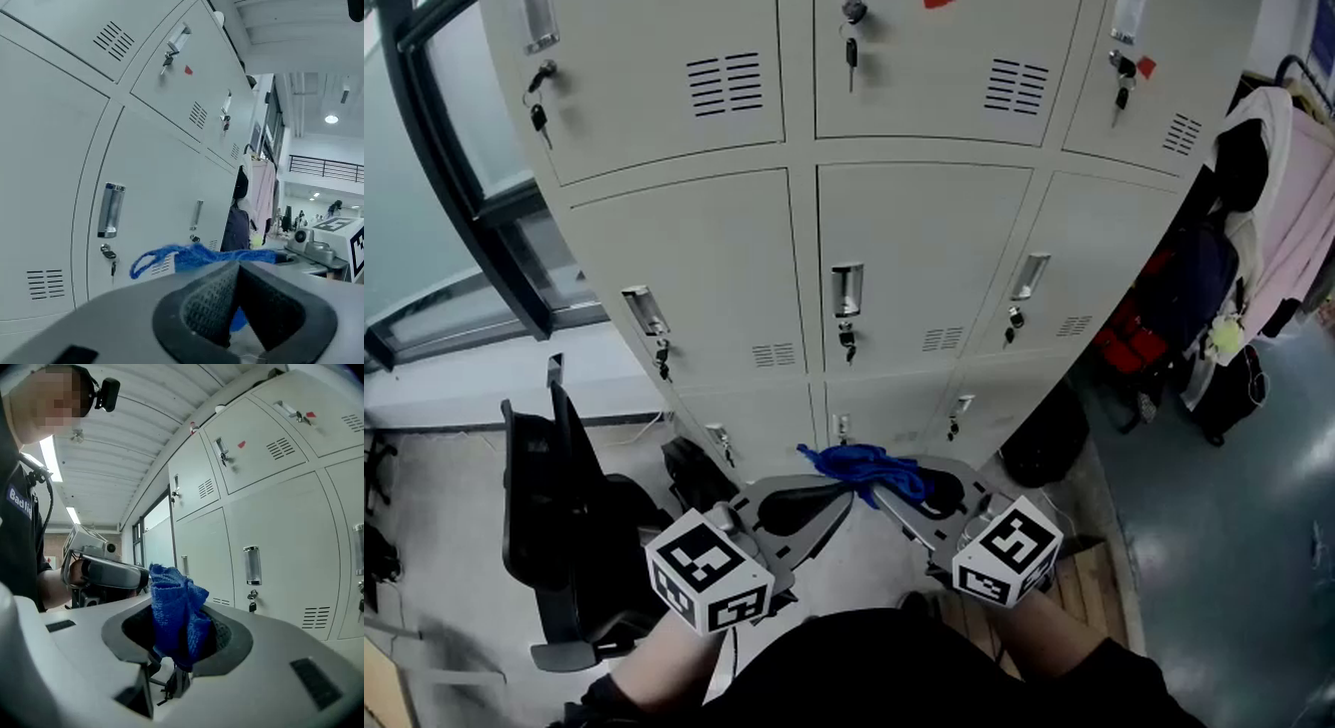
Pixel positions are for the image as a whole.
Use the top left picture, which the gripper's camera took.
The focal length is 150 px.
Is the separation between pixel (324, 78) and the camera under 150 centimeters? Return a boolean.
false
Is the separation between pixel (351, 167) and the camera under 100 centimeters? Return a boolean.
false
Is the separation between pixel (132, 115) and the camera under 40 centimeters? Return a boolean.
true
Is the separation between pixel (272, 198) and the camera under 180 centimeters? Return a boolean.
true
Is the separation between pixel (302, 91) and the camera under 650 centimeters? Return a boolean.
true
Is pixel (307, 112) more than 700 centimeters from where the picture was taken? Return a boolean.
false
